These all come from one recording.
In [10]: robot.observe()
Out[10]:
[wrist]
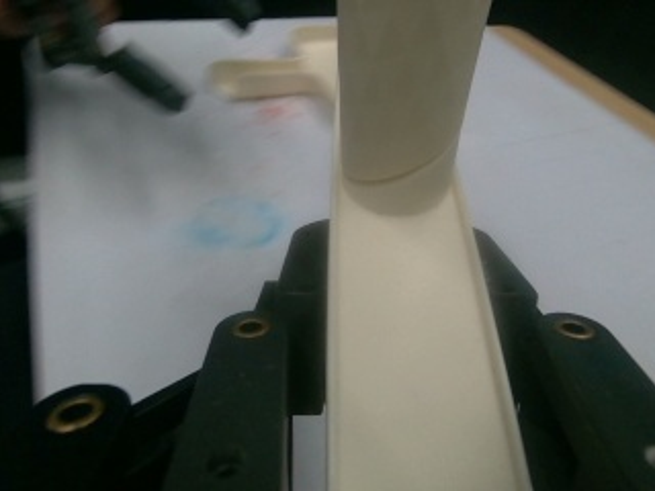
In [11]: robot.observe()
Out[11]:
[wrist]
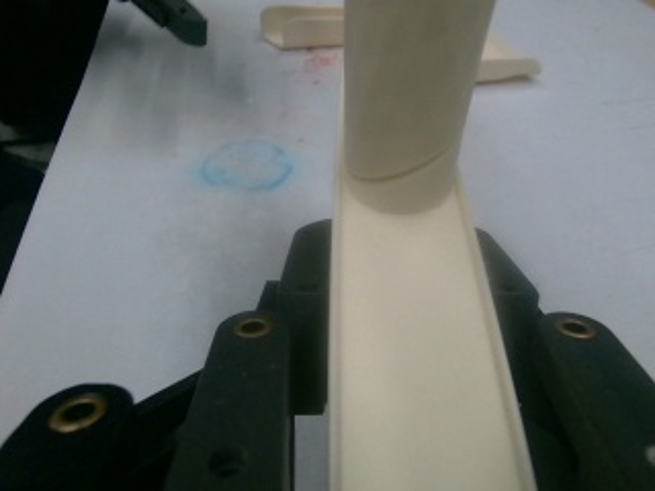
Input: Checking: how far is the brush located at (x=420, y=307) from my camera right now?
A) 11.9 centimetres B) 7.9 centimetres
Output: B) 7.9 centimetres
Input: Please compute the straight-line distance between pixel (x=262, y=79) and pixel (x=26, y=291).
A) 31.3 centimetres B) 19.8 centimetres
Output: B) 19.8 centimetres
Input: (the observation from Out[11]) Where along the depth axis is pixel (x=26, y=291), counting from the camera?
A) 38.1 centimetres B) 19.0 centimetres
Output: B) 19.0 centimetres
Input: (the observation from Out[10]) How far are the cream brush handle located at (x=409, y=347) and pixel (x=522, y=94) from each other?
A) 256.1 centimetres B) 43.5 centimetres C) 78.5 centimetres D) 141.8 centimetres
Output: B) 43.5 centimetres
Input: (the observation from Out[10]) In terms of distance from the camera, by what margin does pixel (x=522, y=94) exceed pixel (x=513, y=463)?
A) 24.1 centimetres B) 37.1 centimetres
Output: B) 37.1 centimetres
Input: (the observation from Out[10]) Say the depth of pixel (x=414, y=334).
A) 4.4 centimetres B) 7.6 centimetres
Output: B) 7.6 centimetres
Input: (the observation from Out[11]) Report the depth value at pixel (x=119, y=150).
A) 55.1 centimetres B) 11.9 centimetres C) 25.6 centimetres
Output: C) 25.6 centimetres
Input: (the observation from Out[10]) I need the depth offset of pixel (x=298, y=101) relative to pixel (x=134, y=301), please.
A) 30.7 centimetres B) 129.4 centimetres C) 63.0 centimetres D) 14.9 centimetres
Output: D) 14.9 centimetres
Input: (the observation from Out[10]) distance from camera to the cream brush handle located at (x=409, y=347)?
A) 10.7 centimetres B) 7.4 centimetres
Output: B) 7.4 centimetres
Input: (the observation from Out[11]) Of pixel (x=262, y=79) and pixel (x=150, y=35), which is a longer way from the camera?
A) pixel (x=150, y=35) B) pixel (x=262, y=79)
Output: A) pixel (x=150, y=35)
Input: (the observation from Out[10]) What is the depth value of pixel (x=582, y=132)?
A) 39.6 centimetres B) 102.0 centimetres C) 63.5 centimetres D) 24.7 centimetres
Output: A) 39.6 centimetres
